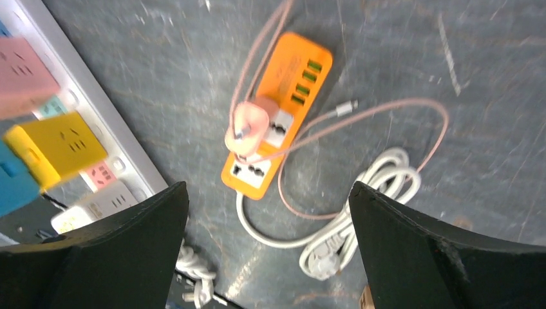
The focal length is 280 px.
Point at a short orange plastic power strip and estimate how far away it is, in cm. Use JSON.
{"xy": [284, 84], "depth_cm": 24.0}
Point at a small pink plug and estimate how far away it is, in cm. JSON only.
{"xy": [251, 118], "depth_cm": 21.3}
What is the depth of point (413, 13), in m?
0.23
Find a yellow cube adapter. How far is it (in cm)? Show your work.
Position in the image: (58, 148)
Edge pixels: (40, 121), (73, 177)
Span in the image = √((73 - 40)² + (177 - 121)²) = 65 px
Actual span ≈ 5.9 cm
Distance from the camera = focal length × actual span / span in the image = 280 × 5.9 / 65 = 25.4 cm
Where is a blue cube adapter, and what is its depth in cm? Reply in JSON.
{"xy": [13, 181], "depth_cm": 23.7}
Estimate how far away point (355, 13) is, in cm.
23.7
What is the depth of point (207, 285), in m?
0.37
